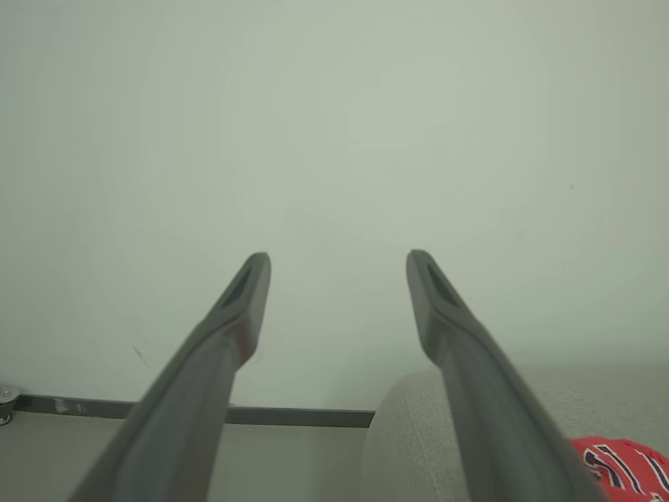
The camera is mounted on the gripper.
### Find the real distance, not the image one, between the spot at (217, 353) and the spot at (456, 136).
26.6 inches

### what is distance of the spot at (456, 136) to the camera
25.8 inches

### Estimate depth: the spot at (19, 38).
22.3 inches

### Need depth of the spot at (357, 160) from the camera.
26.1 inches

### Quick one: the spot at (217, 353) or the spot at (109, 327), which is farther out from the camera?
the spot at (109, 327)

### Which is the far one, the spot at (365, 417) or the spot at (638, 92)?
the spot at (365, 417)

